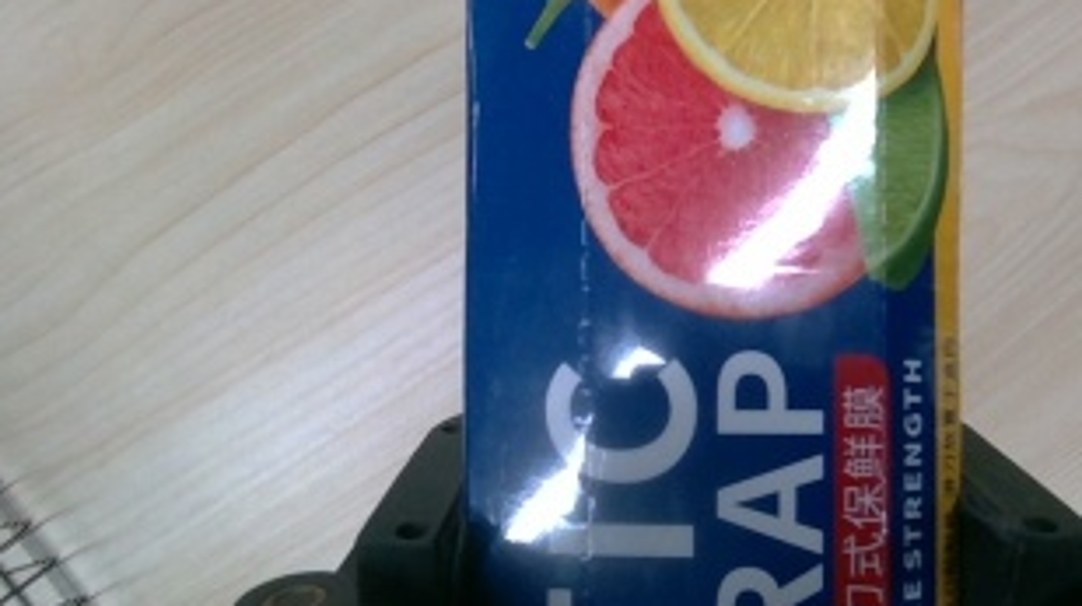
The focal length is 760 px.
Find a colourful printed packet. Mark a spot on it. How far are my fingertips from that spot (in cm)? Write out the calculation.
Where the fingertips would meet: at (685, 464), depth ~ 11.4 cm
Colourful printed packet: at (716, 425), depth ~ 7.5 cm
Forward = object depth - fingertip depth = 7.5 - 11.4 = -3.9 cm
Right of the fingertips ~ 0.0 cm
Down from the fingertips ~ -0.6 cm
Total distance = sqrt(forward**2 + right**2 + down**2) = sqrt((-3.9)**2 + 0.0**2 + (-0.6)**2) = 3.9 cm
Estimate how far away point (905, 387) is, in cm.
7.5
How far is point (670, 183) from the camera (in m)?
0.075
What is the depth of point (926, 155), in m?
0.074
